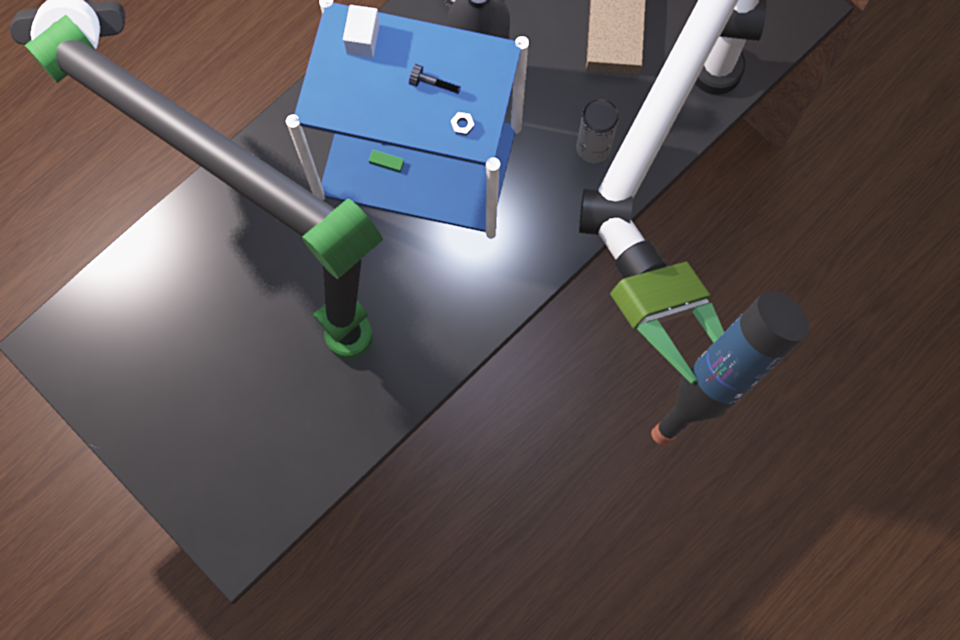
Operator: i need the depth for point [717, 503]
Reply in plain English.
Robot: Close to 2.58m.
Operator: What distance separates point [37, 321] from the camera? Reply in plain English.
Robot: Its depth is about 2.01m.
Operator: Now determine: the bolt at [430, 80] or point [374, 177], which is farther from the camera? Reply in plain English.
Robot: Point [374, 177] is deeper.
